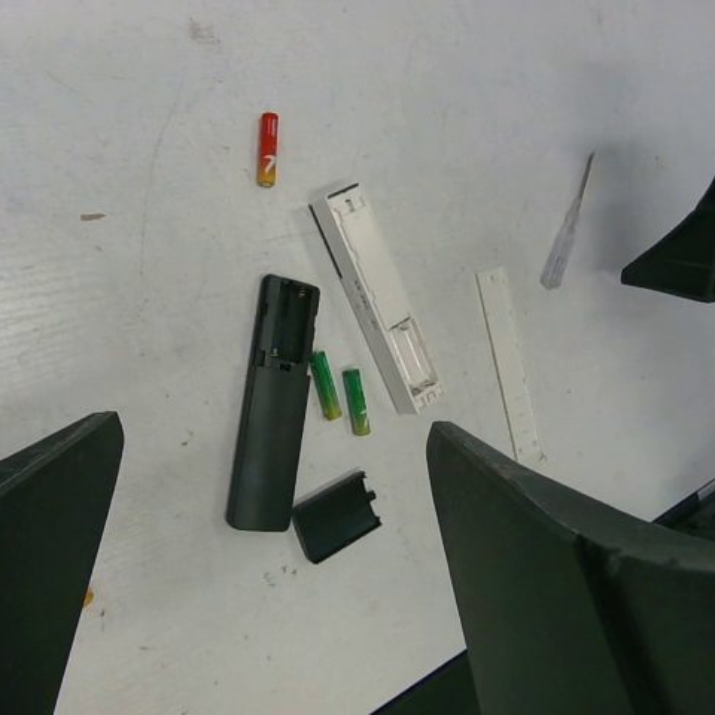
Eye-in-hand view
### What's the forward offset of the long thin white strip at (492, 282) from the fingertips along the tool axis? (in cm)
24.7 centimetres.

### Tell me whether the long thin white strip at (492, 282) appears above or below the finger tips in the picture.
Above.

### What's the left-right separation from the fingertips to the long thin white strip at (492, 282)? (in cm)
15.2 centimetres right.

